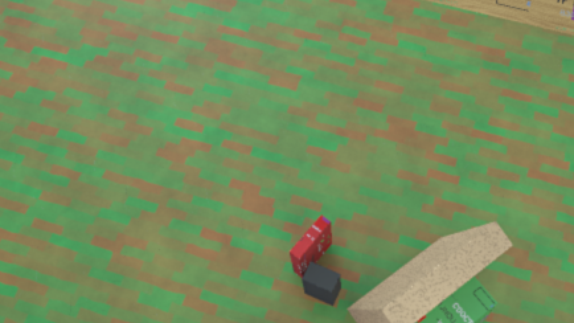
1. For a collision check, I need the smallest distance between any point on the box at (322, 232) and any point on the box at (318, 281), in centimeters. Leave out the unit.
0.9
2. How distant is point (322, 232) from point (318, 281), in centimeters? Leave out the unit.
6.3
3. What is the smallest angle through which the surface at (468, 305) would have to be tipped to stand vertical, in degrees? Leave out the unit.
90
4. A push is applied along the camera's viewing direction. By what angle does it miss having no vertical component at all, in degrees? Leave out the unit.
64
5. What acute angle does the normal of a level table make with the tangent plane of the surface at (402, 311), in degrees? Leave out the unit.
72
